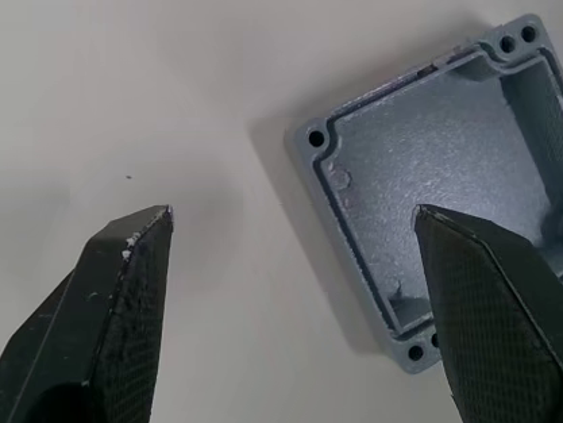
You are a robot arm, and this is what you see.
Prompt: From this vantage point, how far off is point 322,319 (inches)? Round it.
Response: 5 in.

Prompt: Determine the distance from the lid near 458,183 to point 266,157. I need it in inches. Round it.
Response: 2 in.

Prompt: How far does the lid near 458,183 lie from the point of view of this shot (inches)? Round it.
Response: 6 in.

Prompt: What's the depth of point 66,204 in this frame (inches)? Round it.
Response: 5 in.

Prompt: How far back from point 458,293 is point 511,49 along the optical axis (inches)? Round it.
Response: 2 in.

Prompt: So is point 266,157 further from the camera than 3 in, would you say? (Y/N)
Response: Y.

